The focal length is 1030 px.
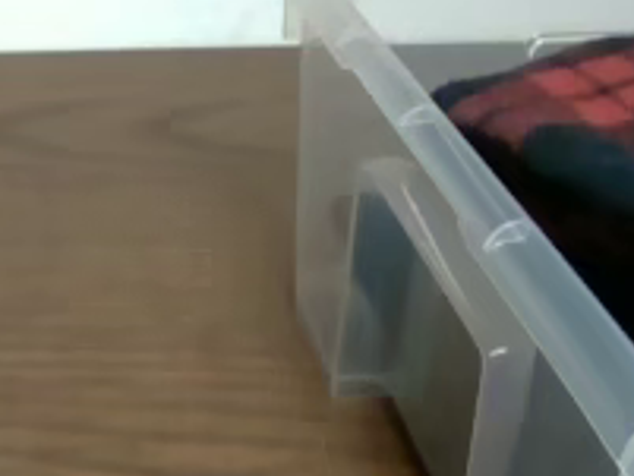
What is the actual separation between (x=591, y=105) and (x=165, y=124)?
0.977 feet

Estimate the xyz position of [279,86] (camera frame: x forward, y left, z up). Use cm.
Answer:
(58.5, 2.3, 8.3)

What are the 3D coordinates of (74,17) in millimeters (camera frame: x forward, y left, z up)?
(589, 140, 128)

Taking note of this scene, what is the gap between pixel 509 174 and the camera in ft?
0.86

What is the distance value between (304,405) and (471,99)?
131 millimetres

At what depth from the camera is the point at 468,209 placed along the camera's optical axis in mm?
220

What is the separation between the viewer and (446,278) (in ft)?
0.78

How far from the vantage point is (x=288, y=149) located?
52.5cm

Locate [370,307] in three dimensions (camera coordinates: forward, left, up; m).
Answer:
(0.349, -0.016, -0.023)

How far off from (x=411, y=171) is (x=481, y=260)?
4.6 centimetres

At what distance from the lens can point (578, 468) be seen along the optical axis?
0.20 m

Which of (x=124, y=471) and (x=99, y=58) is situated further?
(x=99, y=58)

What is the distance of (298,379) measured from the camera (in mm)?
376

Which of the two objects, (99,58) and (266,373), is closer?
(266,373)

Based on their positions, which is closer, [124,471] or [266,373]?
[124,471]

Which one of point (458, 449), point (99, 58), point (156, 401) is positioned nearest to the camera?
point (458, 449)

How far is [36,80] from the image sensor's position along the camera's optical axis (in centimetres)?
56.5

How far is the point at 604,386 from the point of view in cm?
17.4

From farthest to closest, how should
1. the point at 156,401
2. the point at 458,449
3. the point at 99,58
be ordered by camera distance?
the point at 99,58
the point at 156,401
the point at 458,449

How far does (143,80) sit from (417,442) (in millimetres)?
307

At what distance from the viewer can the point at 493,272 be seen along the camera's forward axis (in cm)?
20.7

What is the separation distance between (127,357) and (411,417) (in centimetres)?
10.4

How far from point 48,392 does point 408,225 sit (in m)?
0.16
